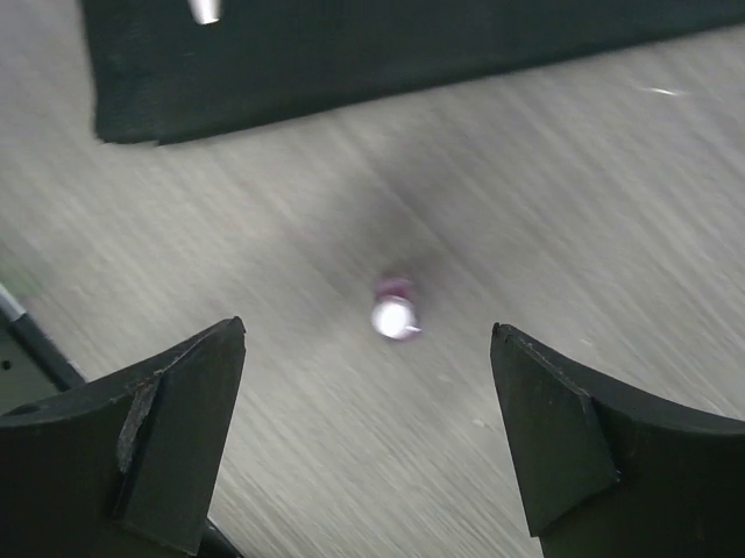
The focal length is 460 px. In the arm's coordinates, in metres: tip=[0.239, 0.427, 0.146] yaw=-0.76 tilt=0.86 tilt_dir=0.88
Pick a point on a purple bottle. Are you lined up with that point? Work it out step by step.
Purple bottle: at (394, 313)
Going straight down, the gripper lands at: (378, 317)
Offset right in the picture ~ 0.007 m
Offset up in the picture ~ 0.003 m
Picture right, in the arm's axes = (cos(yaw), sin(yaw)) = (cos(-0.76), sin(-0.76)) = (0.725, -0.689)
Picture up, in the arm's axes = (-sin(yaw), cos(yaw)) = (0.689, 0.725)
Move = offset right * picture right + offset up * picture up = 0.007 * (0.725, -0.689) + 0.003 * (0.689, 0.725) = (0.007, -0.003) m
New position = tip + move = (0.239, 0.427) + (0.007, -0.003) = (0.246, 0.424) m
Distance to move = sqrt(0.007**2 + (-0.003)**2) = 0.008 m
Lined up (within 0.02 m)? 0.008 < 0.02, so yes
